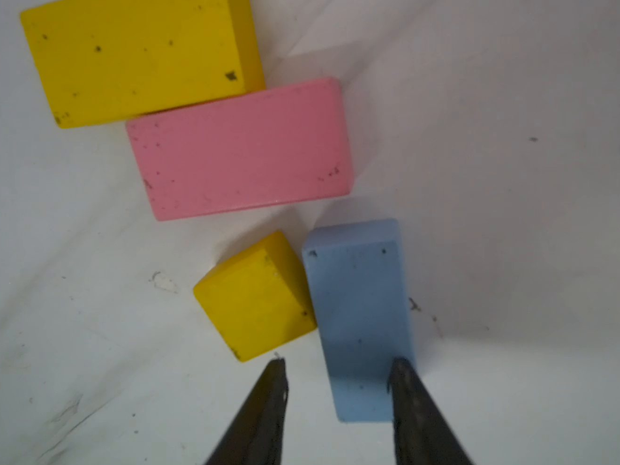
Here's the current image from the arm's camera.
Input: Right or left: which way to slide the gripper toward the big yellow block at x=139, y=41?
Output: The big yellow block at x=139, y=41? left.
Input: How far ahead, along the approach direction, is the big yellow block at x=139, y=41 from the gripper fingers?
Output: It's 2.9 centimetres.
